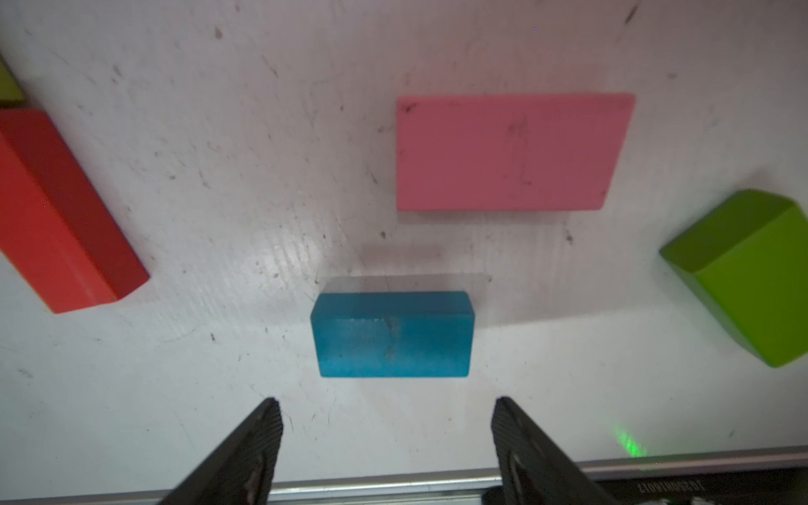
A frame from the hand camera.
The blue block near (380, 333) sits 10.5 cm from the camera.
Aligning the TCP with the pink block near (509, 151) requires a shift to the right.
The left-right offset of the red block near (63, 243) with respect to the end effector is 11.1 cm left.
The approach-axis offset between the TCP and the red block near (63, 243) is 2.2 cm.
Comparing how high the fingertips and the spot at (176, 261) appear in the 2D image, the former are lower.
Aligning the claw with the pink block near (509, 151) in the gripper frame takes 3.1 cm right and 7.6 cm up.
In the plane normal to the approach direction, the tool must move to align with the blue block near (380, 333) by 0.5 cm left and 1.5 cm up.
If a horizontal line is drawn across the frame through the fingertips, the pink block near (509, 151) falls above it.
